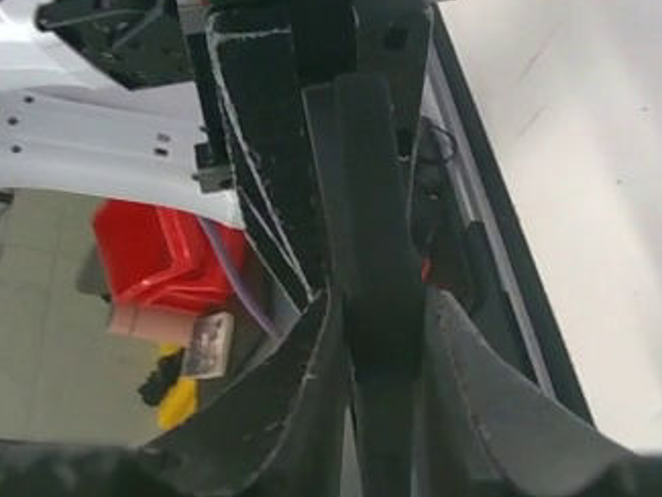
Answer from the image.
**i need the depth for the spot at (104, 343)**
3.010 meters.

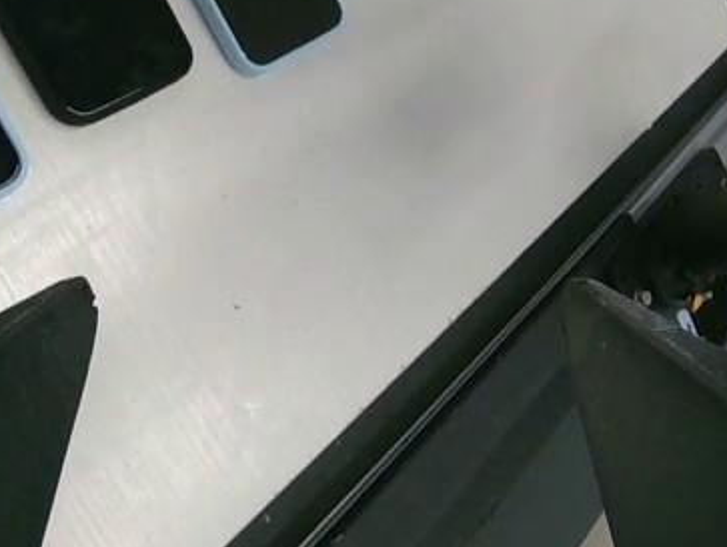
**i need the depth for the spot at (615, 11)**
0.615 meters.

